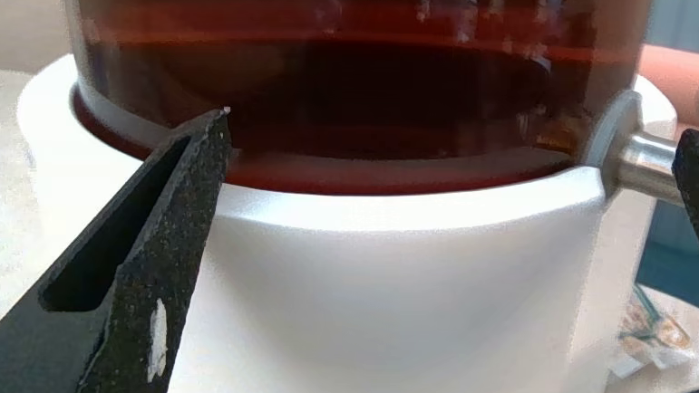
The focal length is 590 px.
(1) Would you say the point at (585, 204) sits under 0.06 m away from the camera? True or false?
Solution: False.
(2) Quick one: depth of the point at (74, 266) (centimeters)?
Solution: 9.1
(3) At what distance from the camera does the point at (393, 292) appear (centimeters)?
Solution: 14.4
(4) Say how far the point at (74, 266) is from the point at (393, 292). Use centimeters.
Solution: 7.5
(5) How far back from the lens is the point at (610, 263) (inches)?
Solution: 7.0
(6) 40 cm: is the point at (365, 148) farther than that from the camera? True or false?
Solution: False.
